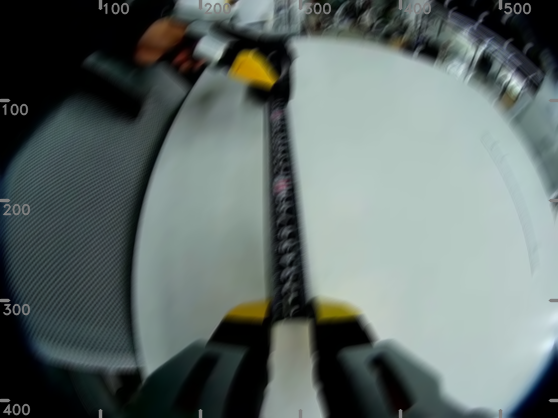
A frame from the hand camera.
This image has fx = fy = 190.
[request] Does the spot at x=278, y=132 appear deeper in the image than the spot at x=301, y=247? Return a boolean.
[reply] True
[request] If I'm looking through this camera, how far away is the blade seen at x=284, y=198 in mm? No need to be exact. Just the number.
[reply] 142
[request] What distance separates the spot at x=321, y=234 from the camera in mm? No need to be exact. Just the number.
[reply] 147
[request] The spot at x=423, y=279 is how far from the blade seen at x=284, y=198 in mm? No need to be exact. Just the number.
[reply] 139
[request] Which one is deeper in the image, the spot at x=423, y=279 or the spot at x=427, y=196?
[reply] spot at x=427, y=196
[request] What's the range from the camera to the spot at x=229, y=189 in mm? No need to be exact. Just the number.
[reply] 173
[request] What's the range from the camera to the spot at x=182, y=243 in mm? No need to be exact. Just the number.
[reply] 153
